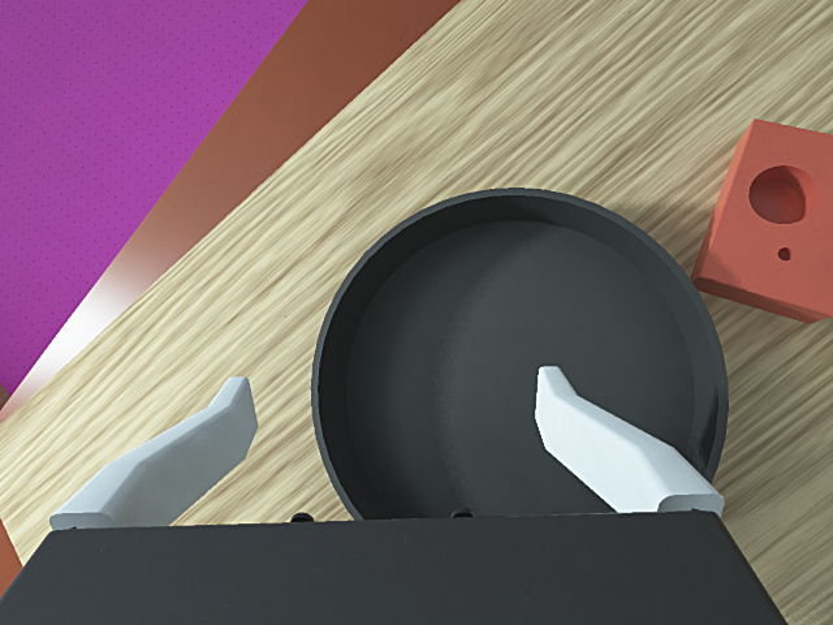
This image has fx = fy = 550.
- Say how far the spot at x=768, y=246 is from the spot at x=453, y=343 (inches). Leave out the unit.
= 4.7
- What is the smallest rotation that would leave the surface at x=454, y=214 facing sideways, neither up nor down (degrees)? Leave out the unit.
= 3
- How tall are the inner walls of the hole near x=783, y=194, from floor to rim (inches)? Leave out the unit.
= 0.5
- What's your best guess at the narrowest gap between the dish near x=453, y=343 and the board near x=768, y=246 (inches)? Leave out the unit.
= 0.2
